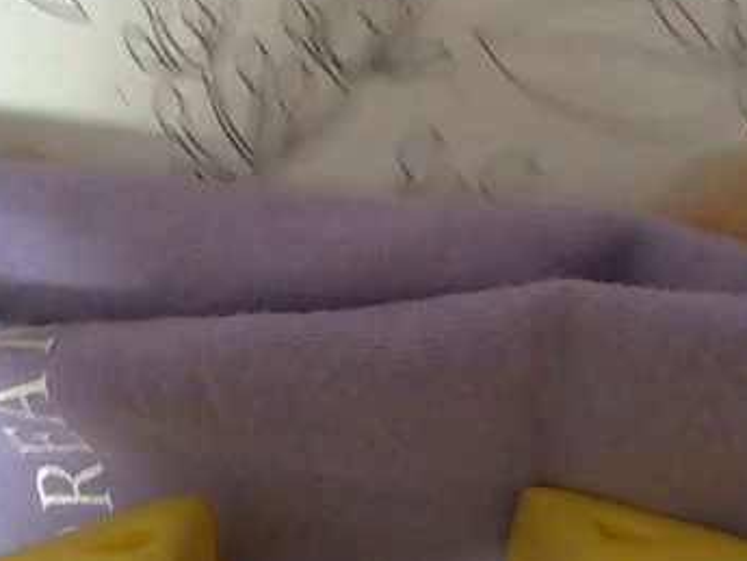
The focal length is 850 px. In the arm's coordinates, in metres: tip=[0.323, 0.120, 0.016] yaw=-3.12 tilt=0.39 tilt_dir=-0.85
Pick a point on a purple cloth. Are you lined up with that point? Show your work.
Purple cloth: at (360, 371)
Spot straight below the gripper: (374, 531)
Offset right in the image: about 0.000 m
Offset up in the image: about 0.020 m
Image right, in the arm's axes = (cos(yaw), sin(yaw)) = (cos(-3.12), sin(-3.12)) = (-1.000, -0.022)
Image up, in the arm's axes = (-sin(yaw), cos(yaw)) = (0.022, -1.000)
Move = offset right * image right + offset up * image up = 0.000 * (-1.000, -0.022) + 0.020 * (0.022, -1.000) = (0.000, -0.020) m
Goal = tip + move = (0.323, 0.120) + (0.000, -0.020) = (0.323, 0.100) m
Length of the move = sqrt(0.000^2 + (-0.020)^2) = 0.02000 m
Lined up (within 0.02 m)? 0.02000 >= 0.02, so no
